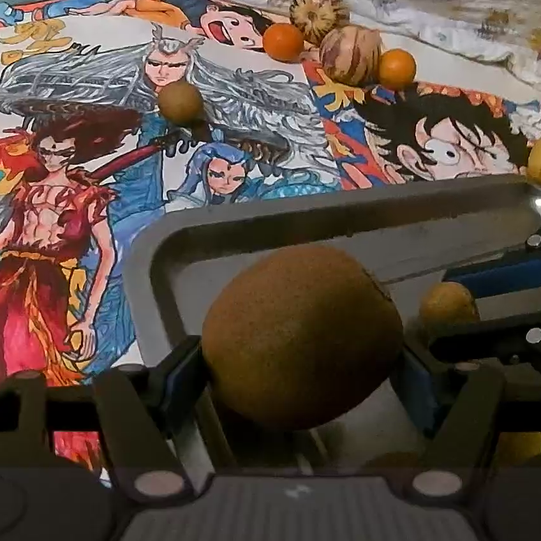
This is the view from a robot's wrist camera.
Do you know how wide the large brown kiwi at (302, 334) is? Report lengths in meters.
approx. 0.059 m

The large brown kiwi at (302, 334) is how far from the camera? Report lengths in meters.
approx. 0.128 m

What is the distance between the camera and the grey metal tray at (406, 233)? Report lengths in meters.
approx. 0.263 m

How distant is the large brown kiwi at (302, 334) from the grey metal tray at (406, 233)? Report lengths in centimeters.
approx. 15.0 cm

